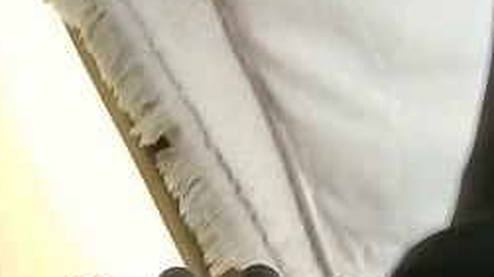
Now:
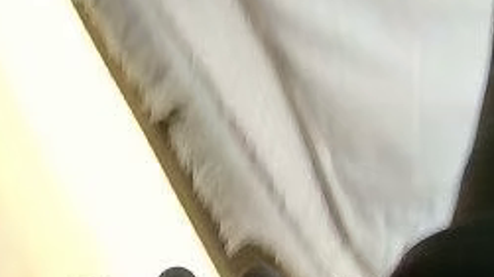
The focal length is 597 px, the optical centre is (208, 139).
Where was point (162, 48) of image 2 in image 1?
[154, 79]
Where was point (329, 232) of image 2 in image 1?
[311, 263]
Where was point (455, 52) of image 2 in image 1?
[427, 99]
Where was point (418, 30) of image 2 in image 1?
[393, 77]
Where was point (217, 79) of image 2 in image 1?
[205, 113]
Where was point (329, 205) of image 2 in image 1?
[308, 237]
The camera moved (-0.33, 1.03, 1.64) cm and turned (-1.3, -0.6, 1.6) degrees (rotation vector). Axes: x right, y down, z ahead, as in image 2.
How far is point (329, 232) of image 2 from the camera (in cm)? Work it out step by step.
In image 1: (311, 263)
Lens distortion: small
With the camera's turn undone = (311, 263) rotated by (1.3, 0.6, -1.6) degrees = (320, 246)
Parallax in y = 246 - 232 = 14 px
Pixels from centre = 246 - 139 = 107 px
Depth = (focal length * move down - pixels from centre * move ahead) / parallax = (597 * 1.03 - 107 * 1.64) / 14 = (614.91 - 175.48) / 14 = 439.43 / 14 = 31.4 cm
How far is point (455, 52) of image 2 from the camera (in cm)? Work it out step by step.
In image 1: (427, 99)
Lens distortion: small
With the camera's turn undone = (427, 99) rotated by (1.3, 0.6, -1.6) degrees = (433, 79)
Parallax in y = 79 - 52 = 27 px
Pixels from centre = 79 - 139 = -60 px
Depth = (focal length * move down - pixels from centre * move ahead) / parallax = (597 * 1.03 - (-60) * 1.64) / 27 = (614.91 - (-98.4)) / 27 = 713.31 / 27 = 26.4 cm
